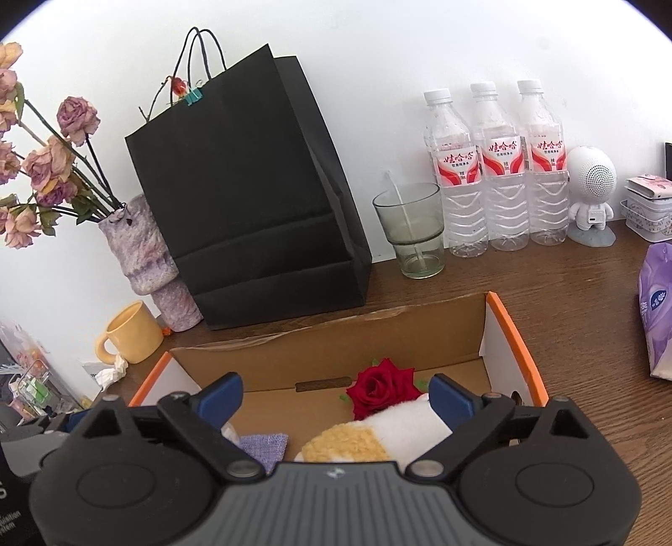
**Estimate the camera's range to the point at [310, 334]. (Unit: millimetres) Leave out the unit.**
268

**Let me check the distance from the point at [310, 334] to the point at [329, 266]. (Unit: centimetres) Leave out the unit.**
12.7

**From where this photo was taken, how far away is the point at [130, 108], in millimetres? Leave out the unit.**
375

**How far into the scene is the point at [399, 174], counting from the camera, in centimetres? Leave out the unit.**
40.0

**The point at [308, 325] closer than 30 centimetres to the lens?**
no

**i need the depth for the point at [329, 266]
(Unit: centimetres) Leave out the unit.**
37.2

